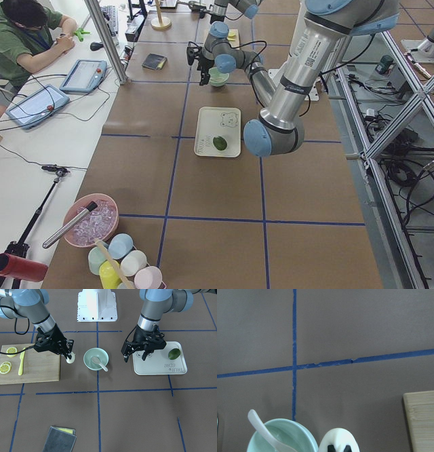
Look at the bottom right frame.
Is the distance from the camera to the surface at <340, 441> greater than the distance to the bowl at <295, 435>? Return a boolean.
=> False
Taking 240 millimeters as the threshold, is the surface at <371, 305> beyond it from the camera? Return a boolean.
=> True
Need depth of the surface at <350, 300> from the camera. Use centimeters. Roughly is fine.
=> It's 34 centimeters away.
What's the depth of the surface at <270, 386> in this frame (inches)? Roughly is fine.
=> The surface at <270, 386> sits about 14 inches away.
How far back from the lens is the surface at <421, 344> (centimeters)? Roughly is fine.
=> It's 28 centimeters away.
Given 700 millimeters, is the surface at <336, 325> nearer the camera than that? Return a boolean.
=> True
